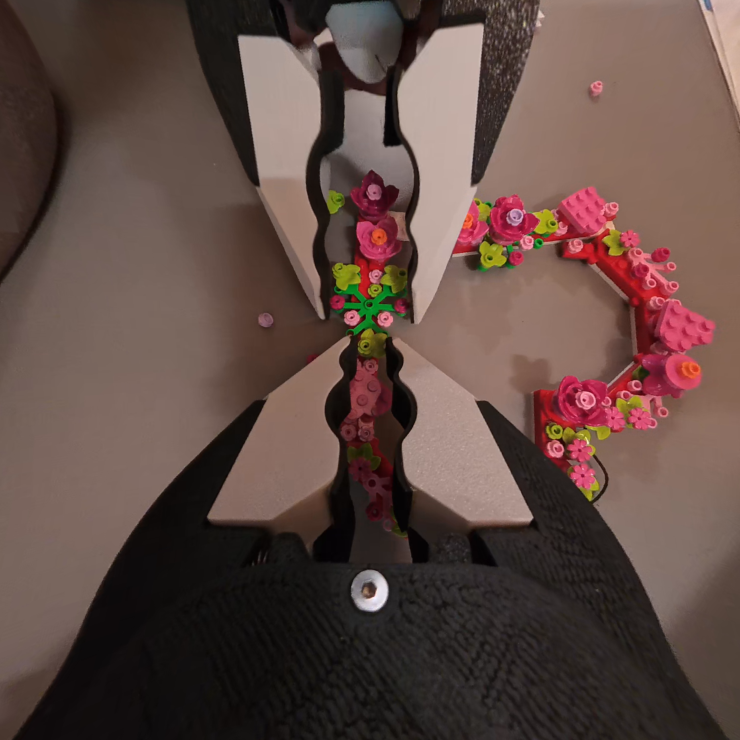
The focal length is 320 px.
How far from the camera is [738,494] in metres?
0.156

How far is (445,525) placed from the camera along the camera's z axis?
6.7 cm

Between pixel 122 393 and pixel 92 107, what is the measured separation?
184 mm

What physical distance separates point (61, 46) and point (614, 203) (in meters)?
0.358

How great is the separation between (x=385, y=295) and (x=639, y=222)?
16.3 centimetres

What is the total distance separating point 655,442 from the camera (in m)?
0.161

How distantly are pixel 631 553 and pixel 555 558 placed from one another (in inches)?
5.43

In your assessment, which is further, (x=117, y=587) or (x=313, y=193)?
(x=313, y=193)

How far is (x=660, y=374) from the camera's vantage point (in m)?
0.145

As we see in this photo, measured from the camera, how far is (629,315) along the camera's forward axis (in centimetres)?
17.5

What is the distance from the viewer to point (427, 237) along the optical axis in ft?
0.410

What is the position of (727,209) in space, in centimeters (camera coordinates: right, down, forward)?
(21.6, -9.8, 19.1)

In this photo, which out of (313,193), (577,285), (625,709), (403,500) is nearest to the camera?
(625,709)

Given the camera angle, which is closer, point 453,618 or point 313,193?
point 453,618

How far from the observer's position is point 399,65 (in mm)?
111

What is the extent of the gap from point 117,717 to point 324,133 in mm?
143

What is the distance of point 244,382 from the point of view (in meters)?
0.164

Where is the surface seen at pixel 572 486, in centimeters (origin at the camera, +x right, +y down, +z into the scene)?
(4.4, 2.5, 7.0)

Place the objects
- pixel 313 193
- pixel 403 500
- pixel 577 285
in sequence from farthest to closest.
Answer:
pixel 577 285, pixel 313 193, pixel 403 500

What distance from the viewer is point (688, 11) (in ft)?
0.742

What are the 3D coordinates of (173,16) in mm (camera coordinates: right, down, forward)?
(-132, -238, 215)

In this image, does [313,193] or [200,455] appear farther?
[313,193]
